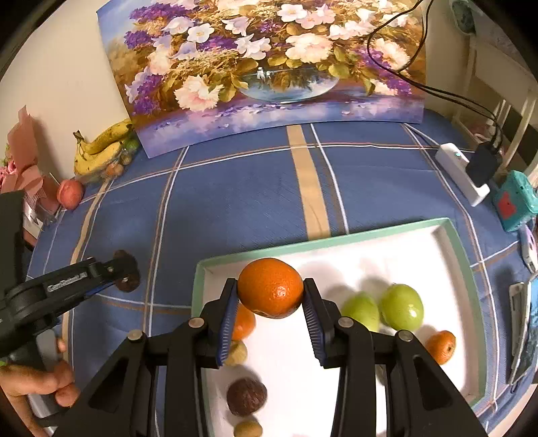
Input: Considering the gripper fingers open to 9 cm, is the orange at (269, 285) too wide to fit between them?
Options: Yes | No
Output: No
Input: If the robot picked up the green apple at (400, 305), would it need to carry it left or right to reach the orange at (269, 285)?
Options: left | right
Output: left
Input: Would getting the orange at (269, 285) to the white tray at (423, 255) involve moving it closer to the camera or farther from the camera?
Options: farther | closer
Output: farther
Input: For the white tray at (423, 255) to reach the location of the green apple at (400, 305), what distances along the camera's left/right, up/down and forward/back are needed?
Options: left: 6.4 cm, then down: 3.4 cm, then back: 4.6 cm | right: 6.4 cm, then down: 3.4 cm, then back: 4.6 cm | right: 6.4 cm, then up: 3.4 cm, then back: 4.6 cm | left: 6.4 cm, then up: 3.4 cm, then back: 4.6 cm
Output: left: 6.4 cm, then down: 3.4 cm, then back: 4.6 cm
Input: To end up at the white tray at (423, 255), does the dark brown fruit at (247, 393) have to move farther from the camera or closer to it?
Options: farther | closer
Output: farther
